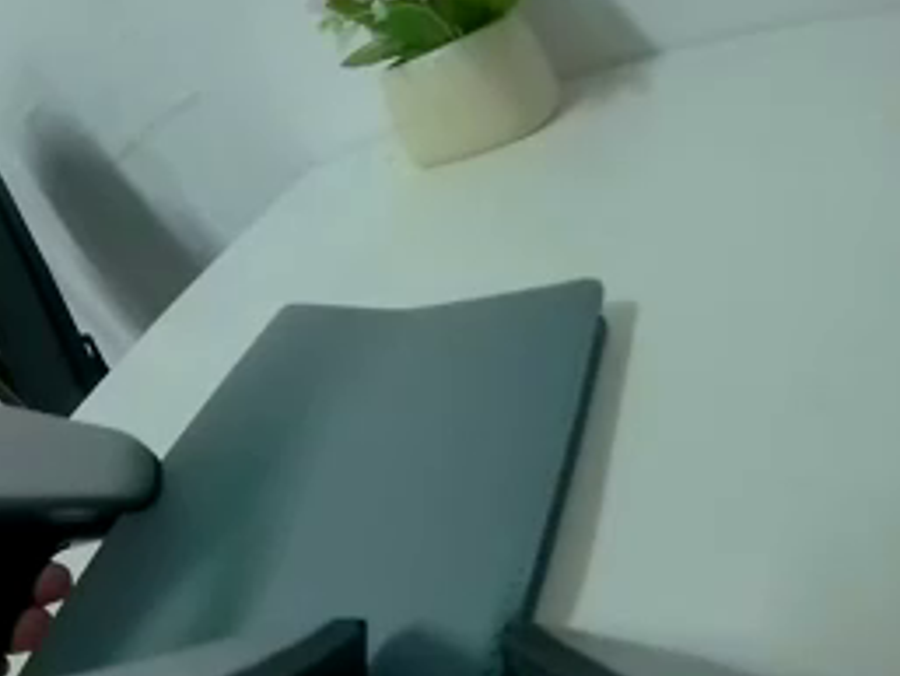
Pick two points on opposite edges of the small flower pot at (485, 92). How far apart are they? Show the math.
Real size ≈ 7.1 cm
Edge pixels: (451, 47), (493, 144)
Size in the image = √((493 - 451)² + (144 - 47)²) = 106 px
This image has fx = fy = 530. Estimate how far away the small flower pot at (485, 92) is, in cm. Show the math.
Distance = focal length × real size / size in the image = 530 × 7.1 / 106 = 35.5 cm
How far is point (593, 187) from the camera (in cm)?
25.4
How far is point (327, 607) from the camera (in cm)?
12.6
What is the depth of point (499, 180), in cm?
31.3
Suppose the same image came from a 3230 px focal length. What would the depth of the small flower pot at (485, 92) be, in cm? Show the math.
Distance = focal length × real size / size in the image = 3230 × 7.1 / 106 = 216.3 cm
